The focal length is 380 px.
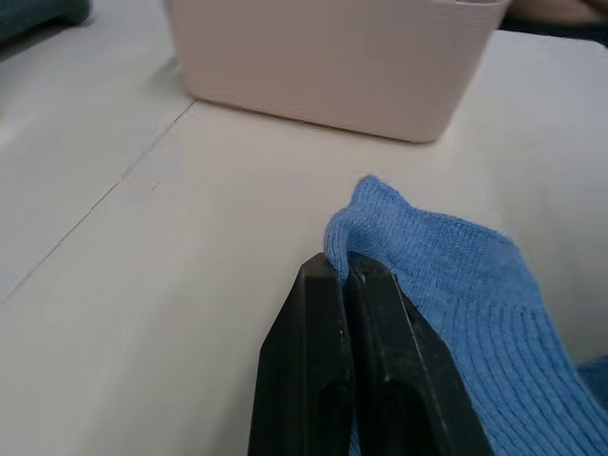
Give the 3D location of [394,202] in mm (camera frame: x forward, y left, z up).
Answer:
(107, -26, 7)

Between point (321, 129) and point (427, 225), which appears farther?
point (321, 129)

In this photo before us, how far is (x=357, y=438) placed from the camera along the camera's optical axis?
0.062m

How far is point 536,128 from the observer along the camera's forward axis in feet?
1.003

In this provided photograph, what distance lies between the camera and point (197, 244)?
0.199 meters

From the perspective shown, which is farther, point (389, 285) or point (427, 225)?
point (427, 225)

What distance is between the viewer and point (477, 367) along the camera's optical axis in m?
0.096

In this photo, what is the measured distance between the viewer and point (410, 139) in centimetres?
27.4

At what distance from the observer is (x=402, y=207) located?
0.109 meters

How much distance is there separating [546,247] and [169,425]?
0.687ft

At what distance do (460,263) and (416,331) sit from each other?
0.193 feet

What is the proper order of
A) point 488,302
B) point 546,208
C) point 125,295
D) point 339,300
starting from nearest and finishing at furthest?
point 339,300
point 488,302
point 125,295
point 546,208

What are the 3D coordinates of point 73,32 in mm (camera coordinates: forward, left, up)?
(402, 248, 211)

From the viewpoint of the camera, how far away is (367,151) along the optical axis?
0.268 metres

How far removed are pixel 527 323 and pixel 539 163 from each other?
21.1 cm

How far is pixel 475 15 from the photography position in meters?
0.206

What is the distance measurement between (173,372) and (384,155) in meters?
0.194
